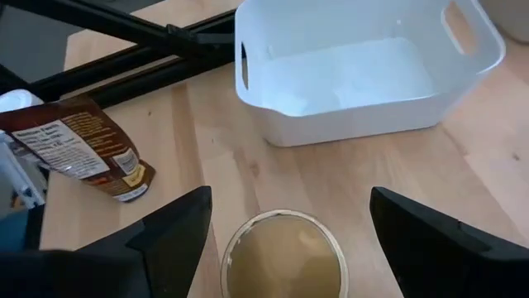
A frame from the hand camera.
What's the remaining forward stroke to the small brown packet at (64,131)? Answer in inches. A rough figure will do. about 4 inches
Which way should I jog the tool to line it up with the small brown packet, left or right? left
